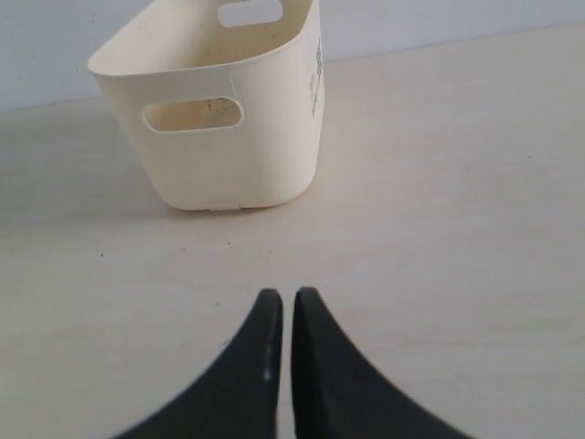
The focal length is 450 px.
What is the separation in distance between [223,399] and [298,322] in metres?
0.033

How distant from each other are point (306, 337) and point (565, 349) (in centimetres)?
23.6

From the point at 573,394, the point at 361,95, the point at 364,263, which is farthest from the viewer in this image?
the point at 361,95

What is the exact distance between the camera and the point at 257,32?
54.1cm

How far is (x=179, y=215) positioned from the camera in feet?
1.385

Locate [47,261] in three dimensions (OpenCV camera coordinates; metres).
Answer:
(-0.217, 0.056, 0.405)

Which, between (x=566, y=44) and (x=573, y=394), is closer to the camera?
(x=573, y=394)

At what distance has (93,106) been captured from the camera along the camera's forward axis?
661 millimetres

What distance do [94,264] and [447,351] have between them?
29.0cm

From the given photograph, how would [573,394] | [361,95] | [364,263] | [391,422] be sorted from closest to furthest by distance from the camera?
[391,422]
[573,394]
[364,263]
[361,95]

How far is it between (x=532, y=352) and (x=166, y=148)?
28.8cm

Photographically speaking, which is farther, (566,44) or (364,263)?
(566,44)

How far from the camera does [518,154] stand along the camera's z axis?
1.333ft

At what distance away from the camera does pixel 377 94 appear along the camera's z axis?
54.2 cm

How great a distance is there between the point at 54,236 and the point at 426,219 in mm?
341

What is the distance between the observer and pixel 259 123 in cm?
33.9

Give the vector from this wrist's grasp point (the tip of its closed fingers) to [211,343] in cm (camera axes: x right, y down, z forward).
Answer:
(-5.6, 6.4, 18.6)

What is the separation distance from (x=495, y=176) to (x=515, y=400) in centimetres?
19.9

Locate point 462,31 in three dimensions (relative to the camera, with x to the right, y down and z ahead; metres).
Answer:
(0.232, -0.227, 0.619)

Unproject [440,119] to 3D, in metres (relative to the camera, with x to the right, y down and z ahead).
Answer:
(0.156, -0.083, 0.475)

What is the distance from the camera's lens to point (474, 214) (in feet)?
1.173

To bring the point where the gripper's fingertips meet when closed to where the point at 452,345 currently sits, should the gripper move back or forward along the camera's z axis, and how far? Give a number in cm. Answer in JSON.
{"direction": "forward", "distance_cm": 15.5}

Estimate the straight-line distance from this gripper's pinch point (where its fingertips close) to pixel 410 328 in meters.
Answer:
0.191

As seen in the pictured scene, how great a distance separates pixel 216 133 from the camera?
0.346 metres

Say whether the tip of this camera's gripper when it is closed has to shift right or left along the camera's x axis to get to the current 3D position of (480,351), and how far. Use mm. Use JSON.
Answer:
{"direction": "right", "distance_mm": 110}

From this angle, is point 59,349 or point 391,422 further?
point 59,349

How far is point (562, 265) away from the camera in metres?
0.306
